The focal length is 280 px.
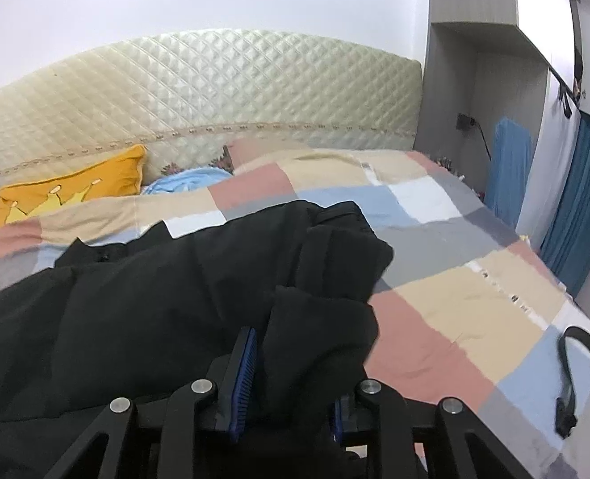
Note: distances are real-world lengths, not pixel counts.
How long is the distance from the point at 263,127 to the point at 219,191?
0.34 meters

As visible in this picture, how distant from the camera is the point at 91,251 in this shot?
350mm

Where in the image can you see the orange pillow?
(69, 191)

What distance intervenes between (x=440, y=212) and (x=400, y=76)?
632 millimetres

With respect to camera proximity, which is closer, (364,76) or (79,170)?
(79,170)

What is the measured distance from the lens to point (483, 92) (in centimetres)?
99.5

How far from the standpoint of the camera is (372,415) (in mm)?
67

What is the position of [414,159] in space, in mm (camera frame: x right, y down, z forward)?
(386, -265, 810)

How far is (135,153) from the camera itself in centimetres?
70.9

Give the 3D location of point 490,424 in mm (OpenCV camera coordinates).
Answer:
(235, 210, 206)

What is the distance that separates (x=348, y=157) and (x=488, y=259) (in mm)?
455

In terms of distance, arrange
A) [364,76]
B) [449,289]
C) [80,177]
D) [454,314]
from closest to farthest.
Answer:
[454,314] < [449,289] < [80,177] < [364,76]

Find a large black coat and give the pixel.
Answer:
(114, 317)

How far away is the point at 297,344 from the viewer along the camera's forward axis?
9.6 cm

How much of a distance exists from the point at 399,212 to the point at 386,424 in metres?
0.64

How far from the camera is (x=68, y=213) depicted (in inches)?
18.21

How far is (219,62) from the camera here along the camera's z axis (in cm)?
72.8

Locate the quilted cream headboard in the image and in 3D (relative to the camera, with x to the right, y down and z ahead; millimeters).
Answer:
(203, 97), at (-288, -461, 764)

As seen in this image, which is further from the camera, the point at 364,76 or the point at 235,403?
the point at 364,76

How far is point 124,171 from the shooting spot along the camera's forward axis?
0.65 meters

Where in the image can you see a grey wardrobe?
(484,39)
